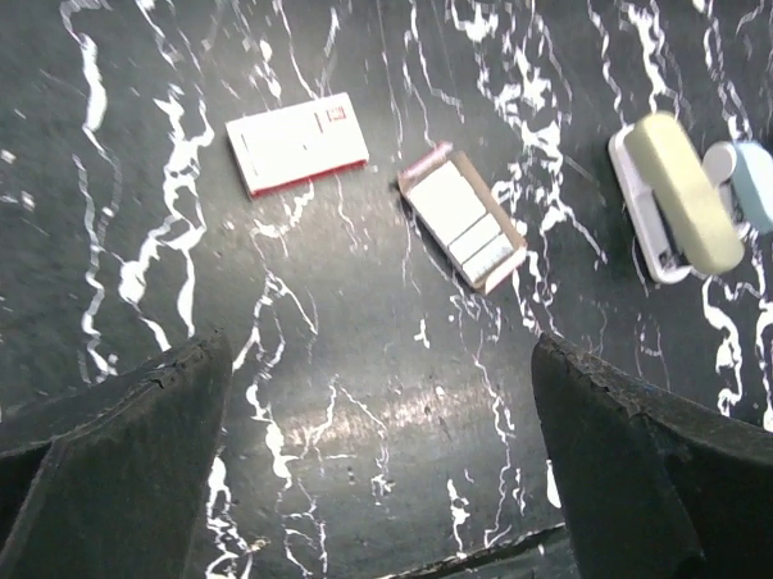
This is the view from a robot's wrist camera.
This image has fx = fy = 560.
Q1. Is the red-and-white box at pixel (298,142) small enough across to fit a 8 centimetres opening? Return a boolean.
A1. true

Q2. The red-and-white box at pixel (298,142), length end to end (cm)? Roughly is fine. Don't use digits.
A2. seven centimetres

